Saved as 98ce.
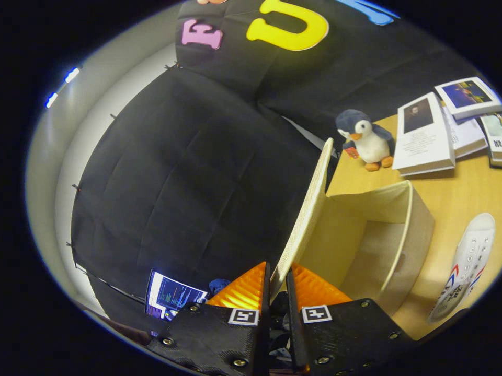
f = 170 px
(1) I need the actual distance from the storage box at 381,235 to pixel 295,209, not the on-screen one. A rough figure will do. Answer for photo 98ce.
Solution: 705mm
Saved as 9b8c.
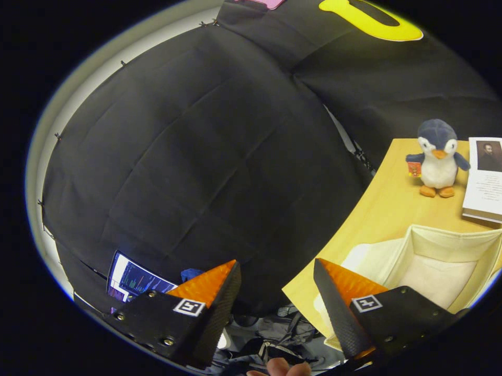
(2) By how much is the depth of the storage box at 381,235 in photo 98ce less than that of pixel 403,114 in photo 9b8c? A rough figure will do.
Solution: 105mm
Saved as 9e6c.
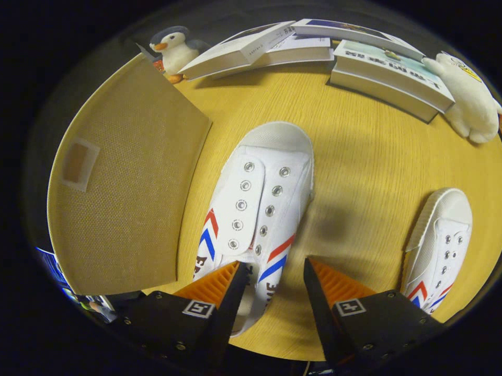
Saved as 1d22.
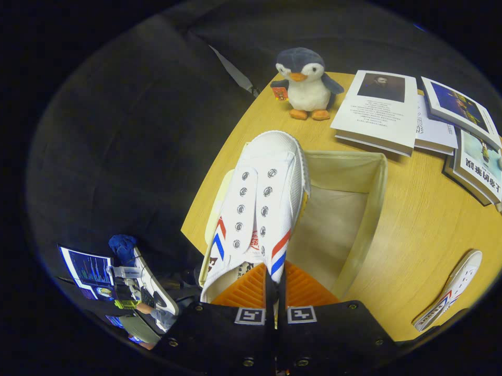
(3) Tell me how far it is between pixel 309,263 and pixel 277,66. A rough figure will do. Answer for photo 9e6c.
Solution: 357mm
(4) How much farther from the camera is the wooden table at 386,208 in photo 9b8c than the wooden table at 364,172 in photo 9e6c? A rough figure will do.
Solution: 229mm
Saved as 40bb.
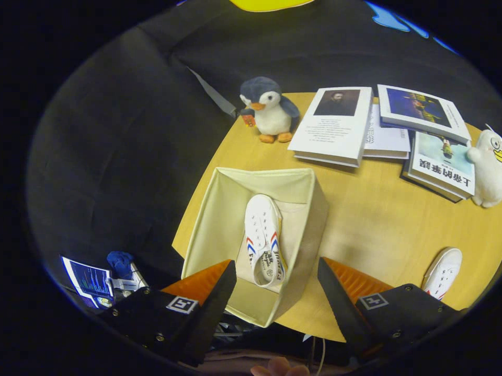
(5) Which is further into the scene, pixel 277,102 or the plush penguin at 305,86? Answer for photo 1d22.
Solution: pixel 277,102
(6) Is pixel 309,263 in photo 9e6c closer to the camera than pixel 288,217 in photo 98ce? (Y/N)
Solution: Y
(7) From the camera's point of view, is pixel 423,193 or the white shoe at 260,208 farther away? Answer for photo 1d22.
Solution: pixel 423,193
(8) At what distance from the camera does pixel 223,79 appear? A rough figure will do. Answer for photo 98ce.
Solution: 870mm
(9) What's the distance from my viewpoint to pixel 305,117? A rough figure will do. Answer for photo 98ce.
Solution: 880mm
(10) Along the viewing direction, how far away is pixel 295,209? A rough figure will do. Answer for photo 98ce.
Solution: 997mm
